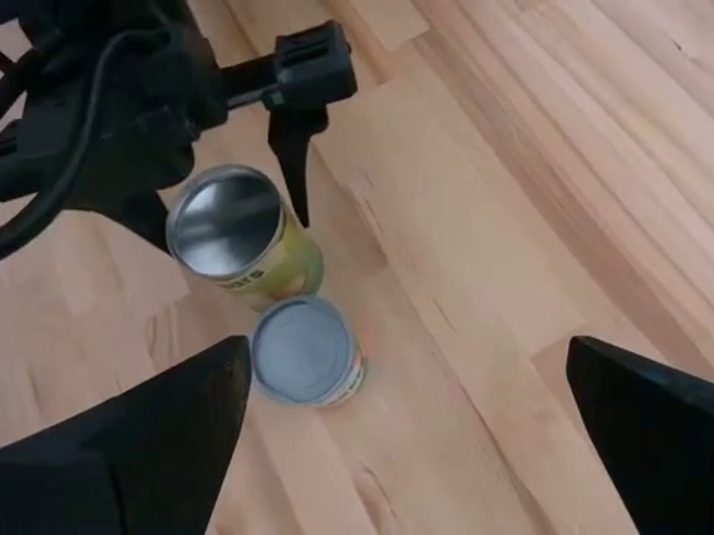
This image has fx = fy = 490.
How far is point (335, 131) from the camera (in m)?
0.388
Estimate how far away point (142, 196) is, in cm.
25.6
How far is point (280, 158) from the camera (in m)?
0.244
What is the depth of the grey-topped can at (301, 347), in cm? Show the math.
Physical size ≈ 6.5 cm
Opposite edges: (285, 303), (323, 406)
Size in pixels = √((323 - 285)² + (406 - 303)²) = 110 px
Distance = focal length · physical size / size in pixels = 490 · 6.5 / 110 = 29.0 cm
